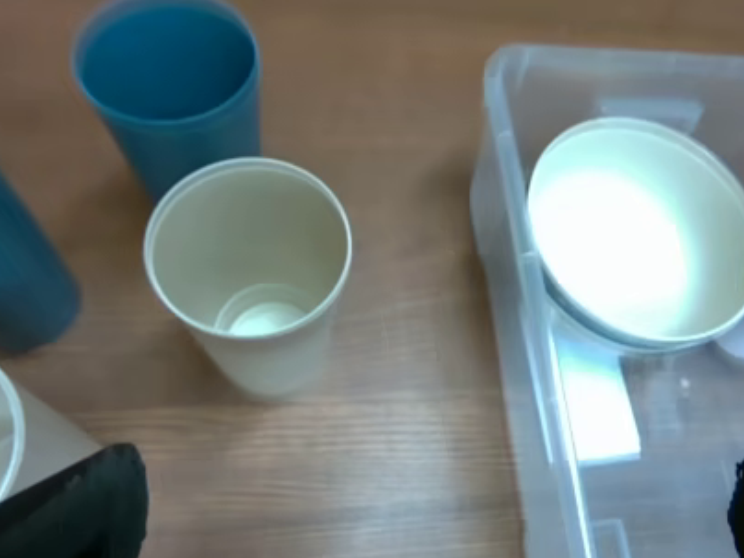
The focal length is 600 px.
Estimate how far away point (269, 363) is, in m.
0.30
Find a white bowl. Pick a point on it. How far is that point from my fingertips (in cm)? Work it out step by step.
Where the fingertips would meet: pixel (436, 475), depth ~ 9.5 cm
White bowl: pixel (647, 231), depth ~ 46.5 cm
Forward = object depth - fingertip depth = 46.5 - 9.5 = 37.0 cm
Right of the fingertips ~ 16.0 cm
Down from the fingertips ~ -5.9 cm
Straight-line distance = sqrt(forward**2 + right**2 + down**2) = sqrt(37.0**2 + 16.0**2 + (-5.9)**2) = 40.7 cm
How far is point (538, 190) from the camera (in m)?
0.41
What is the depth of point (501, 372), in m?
0.44
